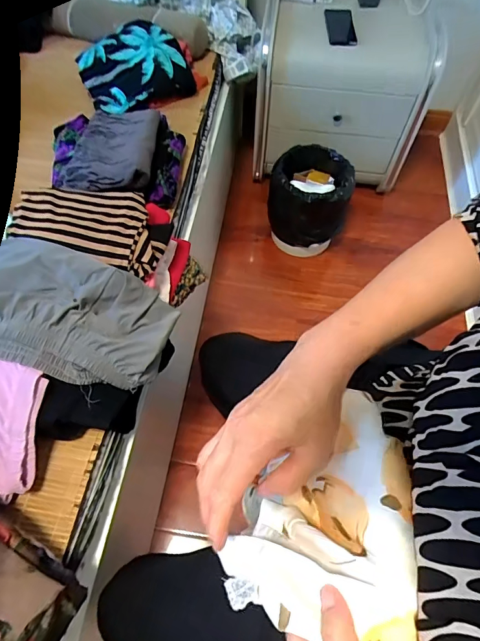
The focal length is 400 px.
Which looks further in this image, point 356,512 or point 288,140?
point 288,140

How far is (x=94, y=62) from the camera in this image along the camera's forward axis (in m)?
1.035

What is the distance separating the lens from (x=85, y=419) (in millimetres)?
536

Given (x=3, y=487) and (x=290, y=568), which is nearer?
(x=290, y=568)

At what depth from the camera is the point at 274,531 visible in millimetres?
327

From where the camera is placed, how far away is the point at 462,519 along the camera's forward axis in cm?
21.6

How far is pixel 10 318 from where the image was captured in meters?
0.549

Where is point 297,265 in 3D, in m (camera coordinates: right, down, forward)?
(0.184, -0.175, 1.282)

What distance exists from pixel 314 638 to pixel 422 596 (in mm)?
72

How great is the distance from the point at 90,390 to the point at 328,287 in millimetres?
863

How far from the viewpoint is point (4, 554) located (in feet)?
1.424

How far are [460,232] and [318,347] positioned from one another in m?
0.163

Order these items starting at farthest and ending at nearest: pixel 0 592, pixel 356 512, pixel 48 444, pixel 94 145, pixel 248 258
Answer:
pixel 248 258 → pixel 94 145 → pixel 48 444 → pixel 0 592 → pixel 356 512

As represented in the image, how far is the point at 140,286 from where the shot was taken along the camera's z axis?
58.6 centimetres

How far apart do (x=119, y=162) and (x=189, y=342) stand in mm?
537

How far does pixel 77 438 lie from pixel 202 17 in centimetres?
120.8

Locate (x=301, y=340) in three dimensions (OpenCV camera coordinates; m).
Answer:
(0.049, 0.016, 0.316)

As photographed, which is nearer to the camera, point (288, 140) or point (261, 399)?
point (261, 399)

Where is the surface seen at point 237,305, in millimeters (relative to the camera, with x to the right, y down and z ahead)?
(-9, -46, 1206)

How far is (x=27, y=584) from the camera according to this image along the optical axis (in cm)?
41.6

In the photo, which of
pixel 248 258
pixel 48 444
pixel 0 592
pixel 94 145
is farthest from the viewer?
pixel 248 258

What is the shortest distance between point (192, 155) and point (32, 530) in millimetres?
804

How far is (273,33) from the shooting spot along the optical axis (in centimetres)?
109.4
